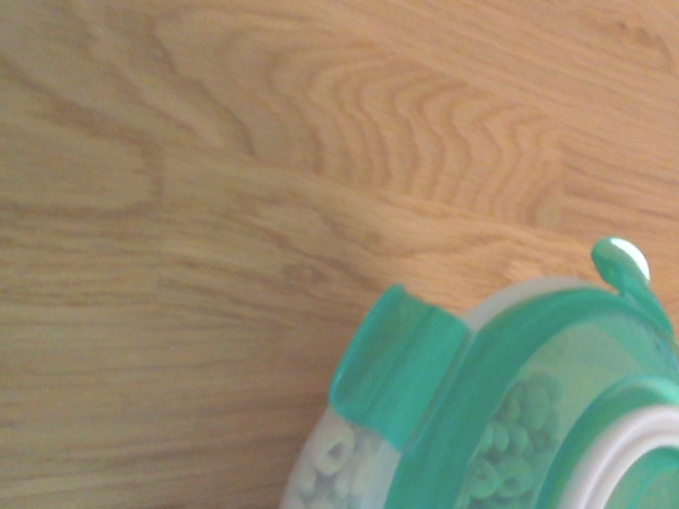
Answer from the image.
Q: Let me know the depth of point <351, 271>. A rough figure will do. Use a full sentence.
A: From the lens, point <351, 271> is about 313 mm away.
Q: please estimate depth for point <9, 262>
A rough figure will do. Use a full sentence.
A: Along the camera's viewing axis, point <9, 262> is 235 mm out.
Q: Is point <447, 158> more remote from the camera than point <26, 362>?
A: Yes.
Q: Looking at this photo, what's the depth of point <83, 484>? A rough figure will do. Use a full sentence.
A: Looking through the camera, point <83, 484> is about 243 mm away.
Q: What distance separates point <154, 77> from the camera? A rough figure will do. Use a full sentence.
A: The z-distance from the camera to point <154, 77> is 267 mm.
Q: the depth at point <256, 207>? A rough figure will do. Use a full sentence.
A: From where the picture was taken, point <256, 207> is about 288 mm away.
